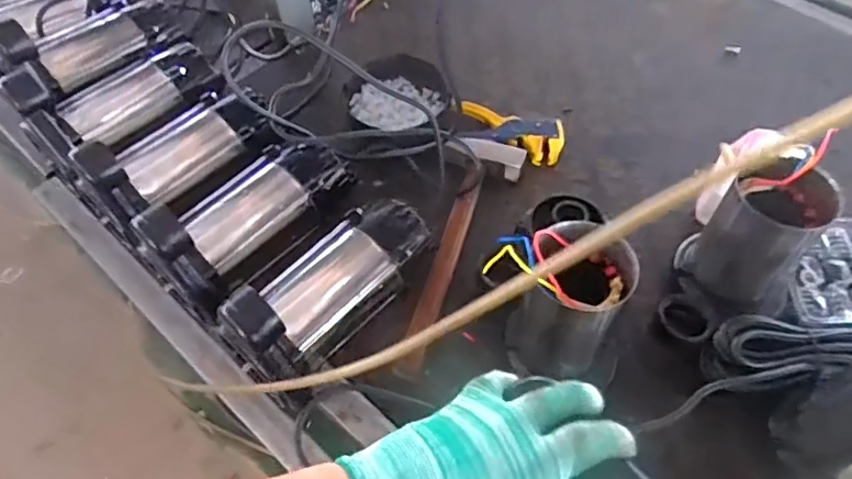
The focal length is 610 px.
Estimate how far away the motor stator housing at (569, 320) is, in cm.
57.9
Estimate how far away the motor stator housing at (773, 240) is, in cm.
62.5
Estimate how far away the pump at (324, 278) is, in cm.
61.7
